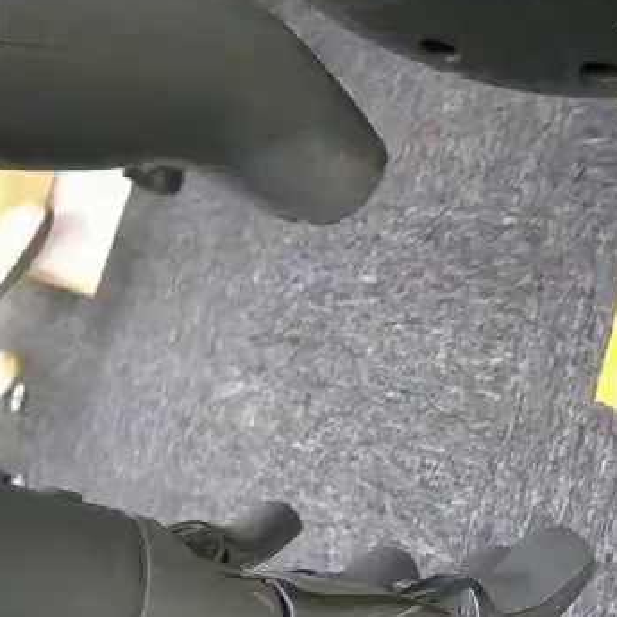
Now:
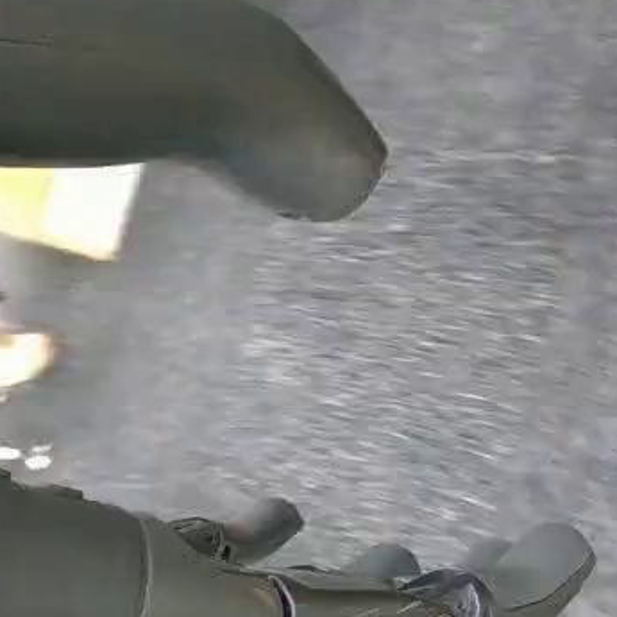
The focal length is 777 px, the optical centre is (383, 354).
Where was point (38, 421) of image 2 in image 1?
[16, 451]
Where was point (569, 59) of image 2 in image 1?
[533, 126]
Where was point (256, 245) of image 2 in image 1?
[233, 289]
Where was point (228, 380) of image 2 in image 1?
[201, 420]
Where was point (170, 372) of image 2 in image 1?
[146, 410]
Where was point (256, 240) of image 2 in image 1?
[234, 284]
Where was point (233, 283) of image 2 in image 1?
[210, 325]
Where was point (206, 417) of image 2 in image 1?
[179, 456]
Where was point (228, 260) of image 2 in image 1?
[206, 302]
